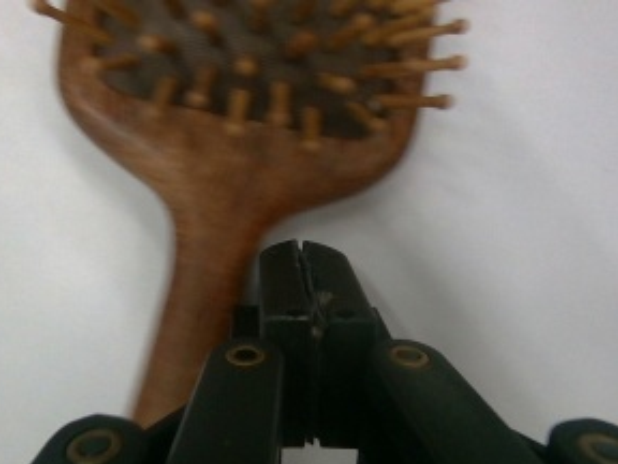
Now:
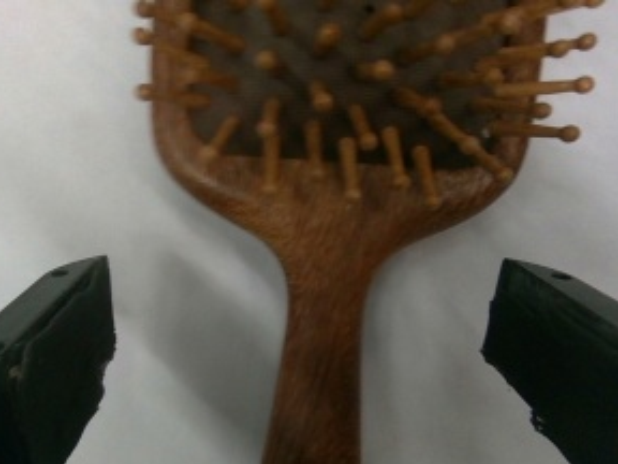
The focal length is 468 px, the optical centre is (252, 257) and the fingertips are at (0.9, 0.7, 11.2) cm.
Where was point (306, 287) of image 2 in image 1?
[192, 236]
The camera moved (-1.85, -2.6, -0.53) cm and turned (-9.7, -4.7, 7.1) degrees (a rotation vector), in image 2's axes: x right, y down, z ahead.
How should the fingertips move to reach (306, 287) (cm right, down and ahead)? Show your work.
Same point in image 1: (192, 236)
Lens distortion: small
With the camera's turn undone = (192, 236) rotated by (9.7, 4.7, -7.1) degrees = (223, 161)
Disparity in y = 161 − 287 = -126 px
Pixels from centre = 161 − 257 = -96 px
Depth = (focal length × move down − pixels from centre × move ahead) ÷ disparity = (468 × (-2.6) − (-96) × (-0.53)) ÷ (-126) = (-1216.8 − 50.88) ÷ (-126) = -1267.68 ÷ (-126) = 10.1 cm
Right of the camera = (x − centre x) × depth ÷ focal length = (306 − 252) × 10.1 ÷ 468 = 1.2 cm
Down from the camera = (y − centre y) × depth ÷ focal length = (287 − 257) × 10.1 ÷ 468 = 0.6 cm
From the fingertips = (right, down, depth) − fingertips = (1.2, 0.6, 10.1) − (0.9, 0.7, 11.2) = (0.3, -0.1, -1.1) cm
Between the fingers? yes
